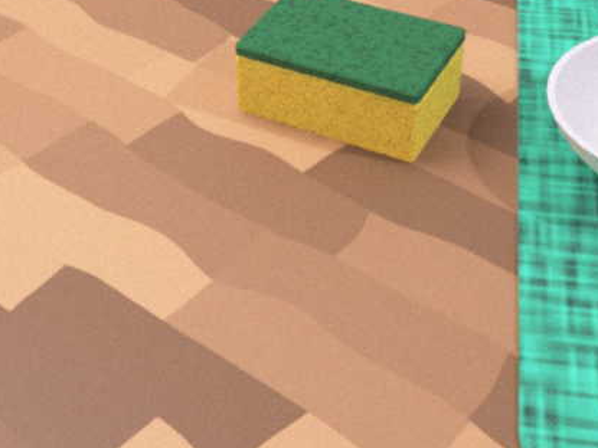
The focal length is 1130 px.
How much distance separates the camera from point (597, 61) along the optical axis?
0.523 meters

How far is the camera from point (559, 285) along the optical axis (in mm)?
452

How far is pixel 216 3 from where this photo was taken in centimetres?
61.1

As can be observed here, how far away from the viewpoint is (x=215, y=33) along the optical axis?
589mm

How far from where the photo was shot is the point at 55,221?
48.1 cm

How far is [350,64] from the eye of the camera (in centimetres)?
50.0

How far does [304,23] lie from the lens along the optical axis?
52.4cm

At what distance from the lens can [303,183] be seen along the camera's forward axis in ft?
1.640
